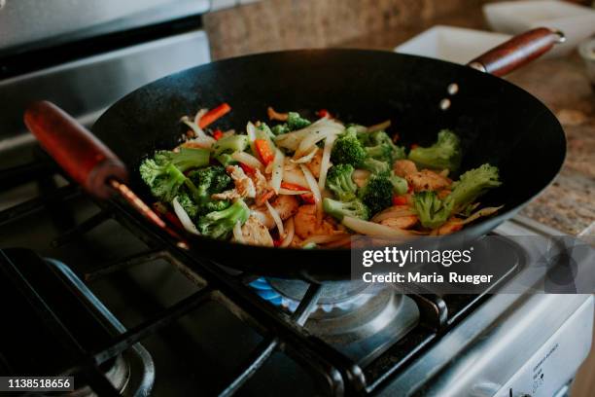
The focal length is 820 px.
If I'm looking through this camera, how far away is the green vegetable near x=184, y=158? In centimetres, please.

around 60.9 cm

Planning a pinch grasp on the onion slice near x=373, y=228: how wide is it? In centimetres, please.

around 0.8 cm

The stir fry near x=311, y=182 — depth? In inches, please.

around 23.8 in

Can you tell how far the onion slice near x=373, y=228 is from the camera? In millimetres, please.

around 562 mm

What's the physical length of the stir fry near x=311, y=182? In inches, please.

around 10.3 in

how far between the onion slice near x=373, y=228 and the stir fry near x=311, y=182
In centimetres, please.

around 6.8 cm

